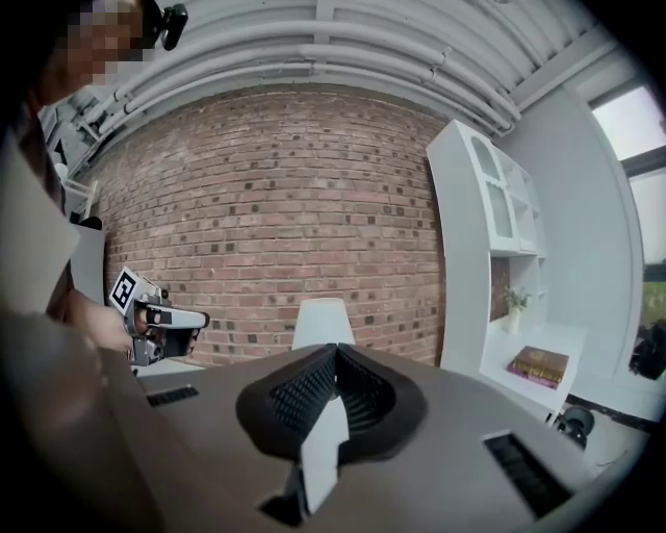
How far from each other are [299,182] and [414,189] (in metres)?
0.62

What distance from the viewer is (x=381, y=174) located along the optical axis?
0.75 m

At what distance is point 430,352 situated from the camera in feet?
2.46

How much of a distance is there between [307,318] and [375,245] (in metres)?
0.46

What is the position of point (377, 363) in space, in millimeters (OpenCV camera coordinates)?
(21, 49, 70)

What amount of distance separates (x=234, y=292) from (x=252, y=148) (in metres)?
0.74

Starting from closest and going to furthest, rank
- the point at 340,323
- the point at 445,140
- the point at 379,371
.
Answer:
1. the point at 379,371
2. the point at 340,323
3. the point at 445,140

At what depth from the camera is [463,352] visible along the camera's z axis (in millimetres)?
553

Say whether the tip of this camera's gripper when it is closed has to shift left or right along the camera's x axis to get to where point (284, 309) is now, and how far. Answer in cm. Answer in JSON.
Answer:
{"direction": "left", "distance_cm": 21.6}

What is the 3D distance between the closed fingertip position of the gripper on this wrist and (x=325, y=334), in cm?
36.3

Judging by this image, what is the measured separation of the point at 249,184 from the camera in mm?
649

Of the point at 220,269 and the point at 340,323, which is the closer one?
the point at 340,323

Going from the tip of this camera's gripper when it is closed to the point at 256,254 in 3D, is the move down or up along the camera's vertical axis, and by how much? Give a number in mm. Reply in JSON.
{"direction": "up", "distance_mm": 108}

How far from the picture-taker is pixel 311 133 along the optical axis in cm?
70.3

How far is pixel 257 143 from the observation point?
0.66m

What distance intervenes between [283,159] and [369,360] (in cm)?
88.6

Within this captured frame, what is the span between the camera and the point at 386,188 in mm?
747

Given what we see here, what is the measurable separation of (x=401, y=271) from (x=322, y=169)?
25.12 inches

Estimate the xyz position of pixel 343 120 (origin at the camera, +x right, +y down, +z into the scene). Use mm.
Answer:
(49, -874, 734)

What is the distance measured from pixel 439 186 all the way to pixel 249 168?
3.228 feet

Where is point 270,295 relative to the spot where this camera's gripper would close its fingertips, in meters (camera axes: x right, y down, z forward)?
(-0.279, 0.070, 0.543)

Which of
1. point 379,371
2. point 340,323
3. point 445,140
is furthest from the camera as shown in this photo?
point 445,140

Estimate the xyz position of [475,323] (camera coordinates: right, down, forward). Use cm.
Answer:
(59.0, 23.8, 51.6)

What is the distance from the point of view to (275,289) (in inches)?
25.73

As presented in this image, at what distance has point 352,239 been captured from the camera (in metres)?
0.71

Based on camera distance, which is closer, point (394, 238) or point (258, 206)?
point (258, 206)

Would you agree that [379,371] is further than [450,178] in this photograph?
No
